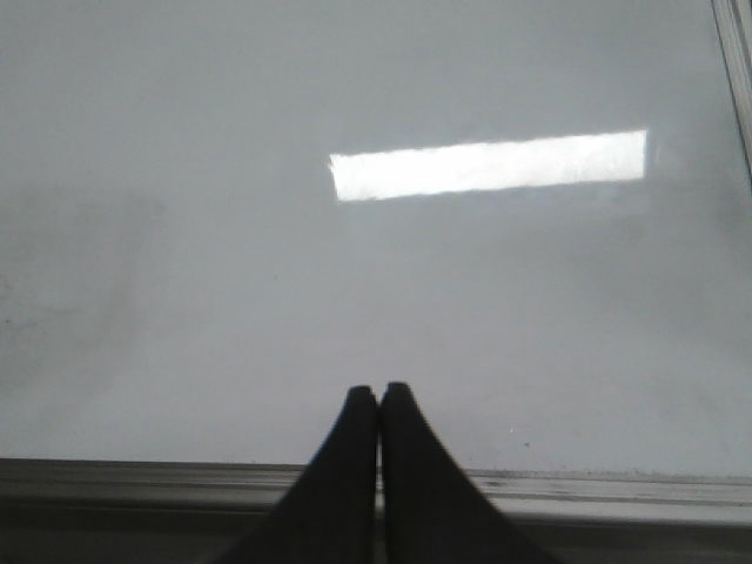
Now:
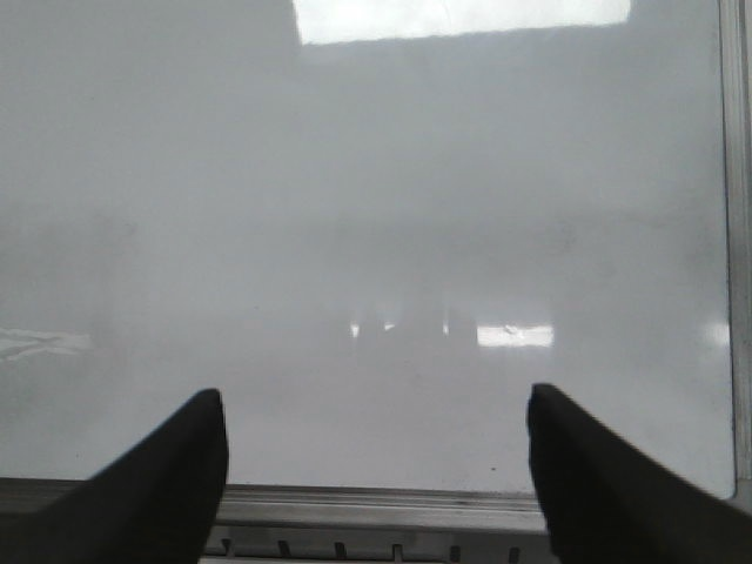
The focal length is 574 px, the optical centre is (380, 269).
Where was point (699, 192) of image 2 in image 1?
[719, 157]
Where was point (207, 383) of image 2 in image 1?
[219, 354]
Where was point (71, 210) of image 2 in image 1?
[107, 192]
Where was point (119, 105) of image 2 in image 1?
[164, 103]
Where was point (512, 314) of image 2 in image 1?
[538, 278]
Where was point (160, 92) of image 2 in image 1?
[202, 91]
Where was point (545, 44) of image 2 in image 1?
[554, 40]
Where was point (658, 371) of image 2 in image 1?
[701, 333]
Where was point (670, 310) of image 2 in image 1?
[705, 270]
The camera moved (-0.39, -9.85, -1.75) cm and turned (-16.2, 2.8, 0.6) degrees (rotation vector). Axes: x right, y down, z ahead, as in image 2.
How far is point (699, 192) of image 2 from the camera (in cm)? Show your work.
In image 1: (719, 157)
Lens distortion: small
With the camera's turn undone = (719, 157) rotated by (16.2, -2.8, -0.6) degrees = (712, -24)
Shift in y = -24 − 192 = -216 px
Pixels from centre = -24 − 269 = -293 px
Depth = (focal length × move down − pixels from centre × move ahead) / shift = (574 × (-9.85) − (-293) × (-1.75)) / (-216) = (-5653.9 − 512.75) / (-216) = -6166.65 / (-216) = 28.5 cm
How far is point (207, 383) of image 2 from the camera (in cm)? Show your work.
In image 1: (219, 354)
Lens distortion: small
With the camera's turn undone = (219, 354) rotated by (16.2, -2.8, -0.6) degrees = (189, 192)
Shift in y = 192 − 383 = -191 px
Pixels from centre = 192 − 269 = -77 px
Depth = (focal length × move down − pixels from centre × move ahead) / shift = (574 × (-9.85) − (-77) × (-1.75)) / (-191) = (-5653.9 − 134.75) / (-191) = -5788.65 / (-191) = 30.3 cm
